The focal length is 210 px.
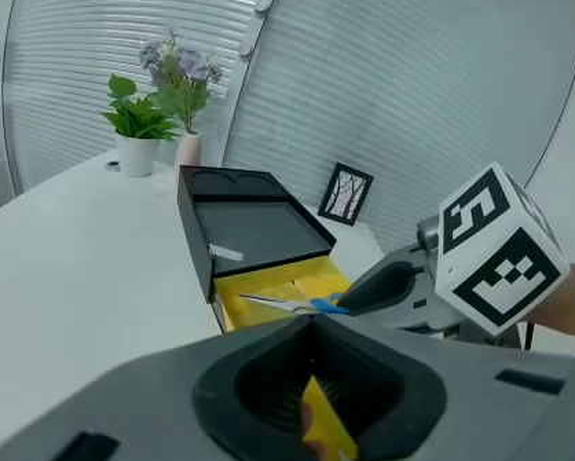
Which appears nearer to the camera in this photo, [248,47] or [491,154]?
[248,47]

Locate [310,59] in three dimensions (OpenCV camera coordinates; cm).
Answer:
(4.6, -40.2, 39.7)

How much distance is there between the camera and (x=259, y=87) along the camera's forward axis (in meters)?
0.437

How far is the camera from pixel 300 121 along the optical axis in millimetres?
481

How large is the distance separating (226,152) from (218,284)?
0.403 metres

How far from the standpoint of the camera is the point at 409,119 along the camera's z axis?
455mm

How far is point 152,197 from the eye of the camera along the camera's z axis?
0.390m

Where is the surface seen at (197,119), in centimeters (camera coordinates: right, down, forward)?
(-23.3, -27.7, 46.7)

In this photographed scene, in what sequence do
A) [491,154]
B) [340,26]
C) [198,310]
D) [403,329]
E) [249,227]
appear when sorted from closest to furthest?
[403,329] < [198,310] < [249,227] < [340,26] < [491,154]

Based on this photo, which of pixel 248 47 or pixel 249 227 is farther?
pixel 248 47

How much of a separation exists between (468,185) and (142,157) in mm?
548

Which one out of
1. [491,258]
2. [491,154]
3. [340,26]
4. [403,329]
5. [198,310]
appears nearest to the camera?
[491,258]

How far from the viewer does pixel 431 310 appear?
0.415 feet

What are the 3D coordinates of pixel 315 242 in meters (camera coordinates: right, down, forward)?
(0.047, 0.021, 0.344)

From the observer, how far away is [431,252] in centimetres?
14.5

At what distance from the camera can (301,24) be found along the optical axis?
13.74 inches

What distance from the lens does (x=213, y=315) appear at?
25.2 centimetres

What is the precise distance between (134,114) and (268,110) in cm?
31.1

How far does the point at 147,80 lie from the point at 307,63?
40.5cm

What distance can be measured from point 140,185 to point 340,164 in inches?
18.95

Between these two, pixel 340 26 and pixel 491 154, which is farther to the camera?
pixel 491 154

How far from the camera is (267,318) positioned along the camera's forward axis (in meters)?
0.268

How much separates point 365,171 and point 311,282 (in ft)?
1.206
